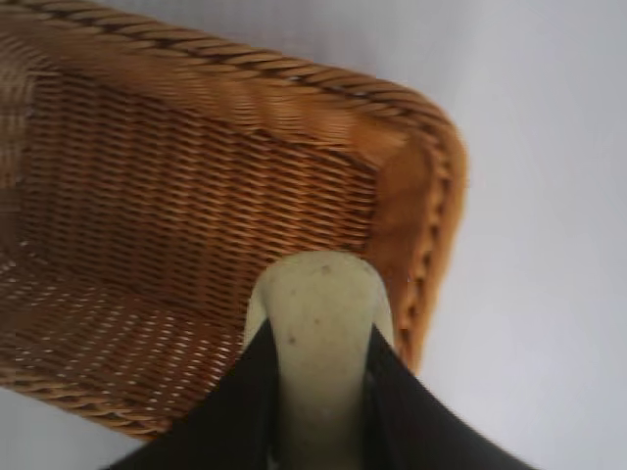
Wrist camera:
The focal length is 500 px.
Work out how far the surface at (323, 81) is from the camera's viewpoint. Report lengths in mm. 199 millimetres
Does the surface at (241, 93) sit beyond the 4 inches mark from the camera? yes
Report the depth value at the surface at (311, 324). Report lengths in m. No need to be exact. 0.09 metres
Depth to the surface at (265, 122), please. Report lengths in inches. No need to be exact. 10 inches
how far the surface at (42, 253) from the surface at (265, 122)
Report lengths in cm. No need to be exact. 17 centimetres
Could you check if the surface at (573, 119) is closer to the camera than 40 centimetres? yes
